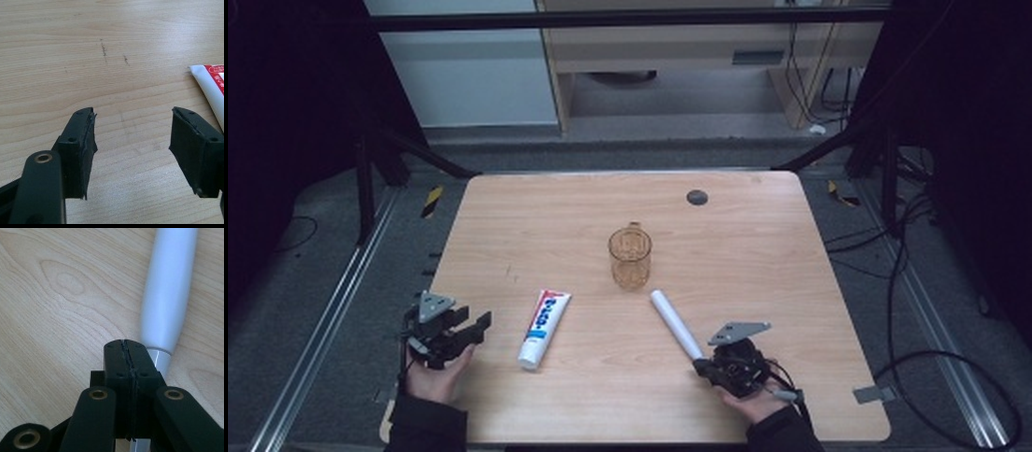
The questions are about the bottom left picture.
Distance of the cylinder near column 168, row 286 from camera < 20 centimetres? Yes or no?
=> Yes
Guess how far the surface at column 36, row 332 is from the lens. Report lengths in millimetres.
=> 143 millimetres
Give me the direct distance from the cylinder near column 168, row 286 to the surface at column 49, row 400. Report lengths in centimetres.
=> 9.5 centimetres
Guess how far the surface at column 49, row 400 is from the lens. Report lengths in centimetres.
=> 12.5 centimetres
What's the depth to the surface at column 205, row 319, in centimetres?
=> 13.3 centimetres
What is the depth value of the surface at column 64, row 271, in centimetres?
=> 15.8 centimetres
